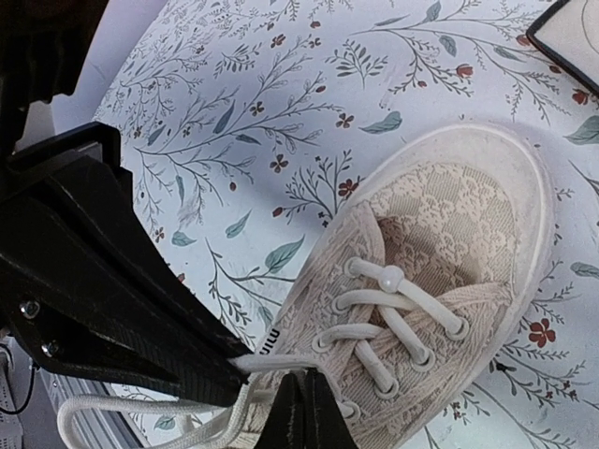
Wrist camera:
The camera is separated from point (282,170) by 0.218 m.
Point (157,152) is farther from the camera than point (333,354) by 0.206 m.
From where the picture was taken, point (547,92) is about 0.139 m away.
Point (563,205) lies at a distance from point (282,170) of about 0.177 m.
